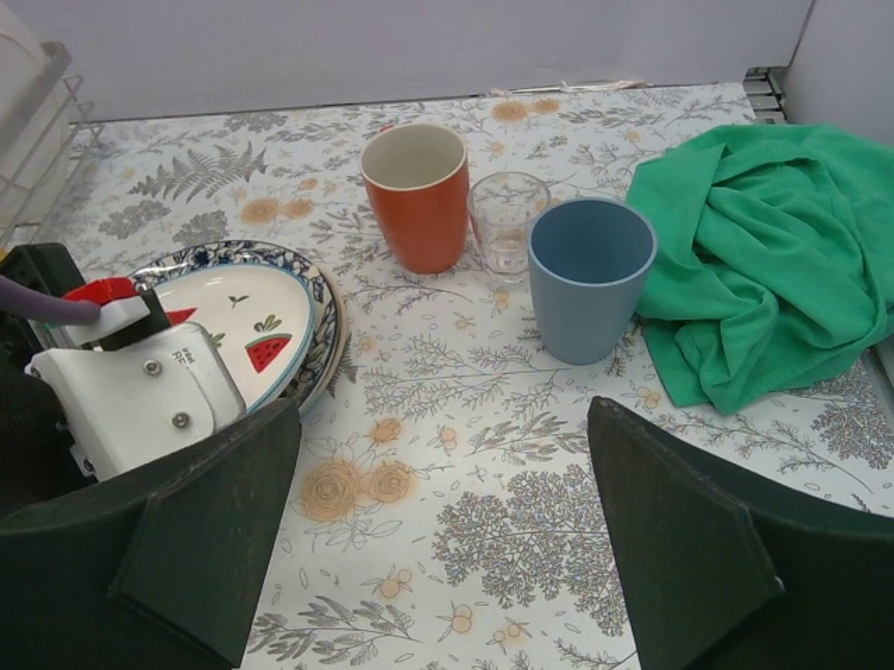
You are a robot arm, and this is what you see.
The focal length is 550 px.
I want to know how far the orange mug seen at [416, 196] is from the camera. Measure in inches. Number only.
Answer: 15.4
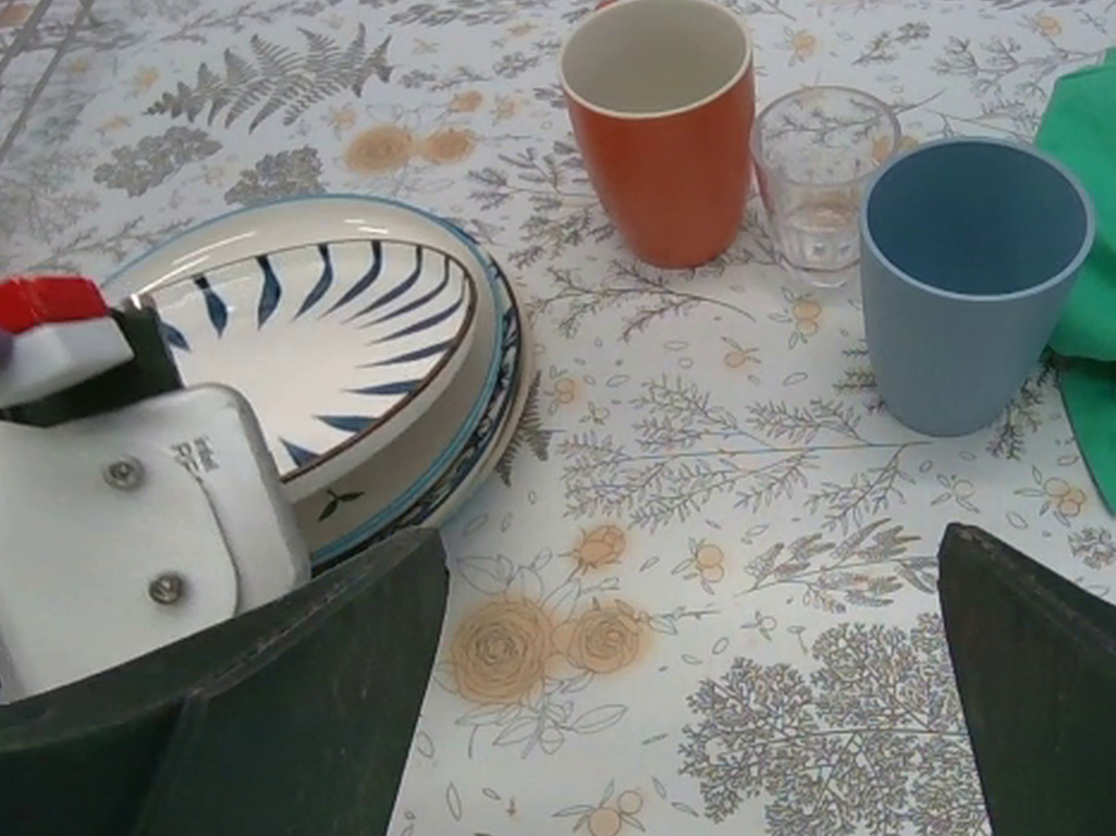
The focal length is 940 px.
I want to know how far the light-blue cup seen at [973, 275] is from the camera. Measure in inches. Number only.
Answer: 14.8
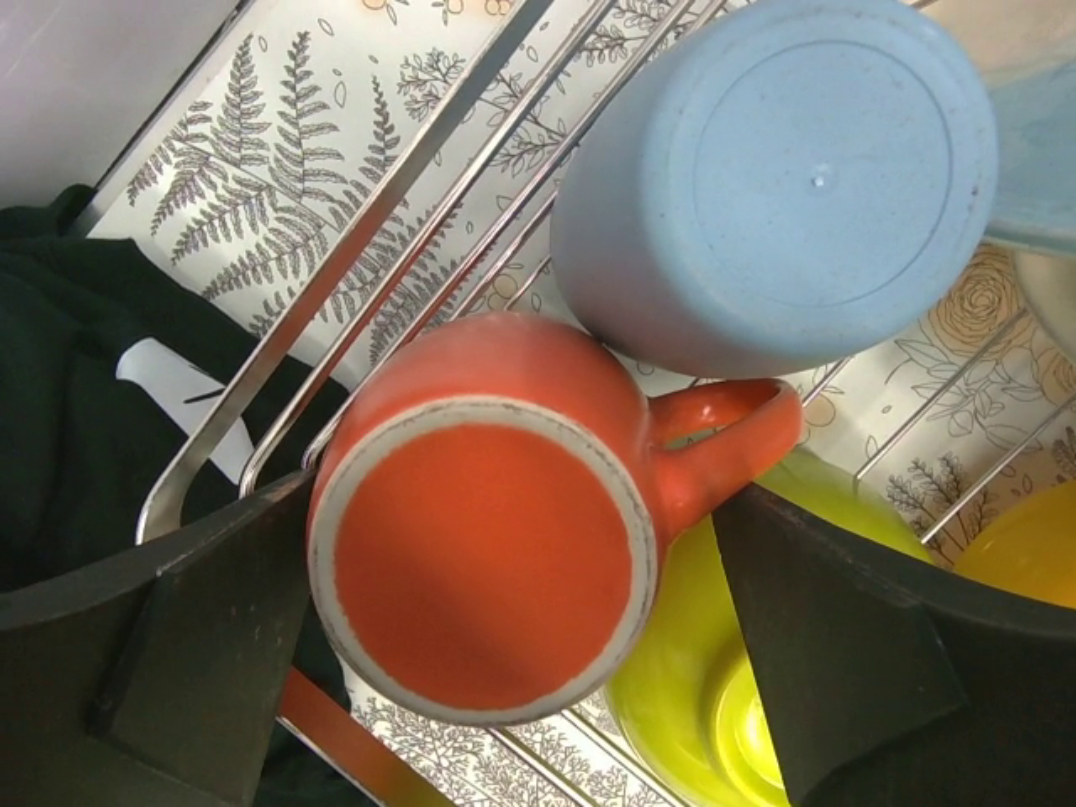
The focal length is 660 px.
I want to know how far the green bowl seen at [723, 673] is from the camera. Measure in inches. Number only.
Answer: 6.2
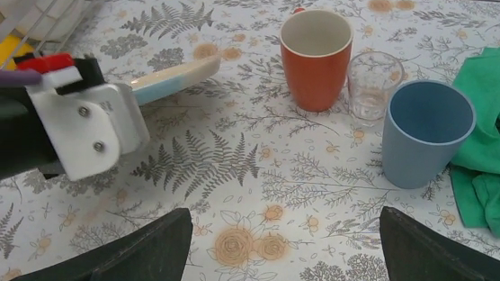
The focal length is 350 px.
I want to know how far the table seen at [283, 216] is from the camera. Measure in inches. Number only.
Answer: 15.3
